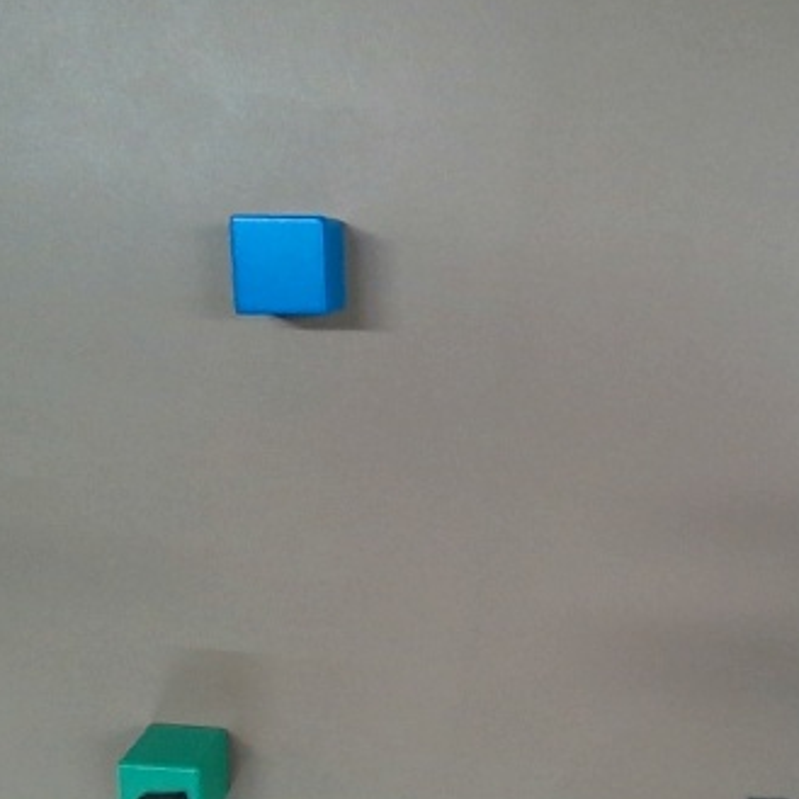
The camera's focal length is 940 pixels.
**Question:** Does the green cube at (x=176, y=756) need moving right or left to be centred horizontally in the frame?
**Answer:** right

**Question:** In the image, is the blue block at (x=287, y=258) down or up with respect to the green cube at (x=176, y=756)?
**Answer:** up

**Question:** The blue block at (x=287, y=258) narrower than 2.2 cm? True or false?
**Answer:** false

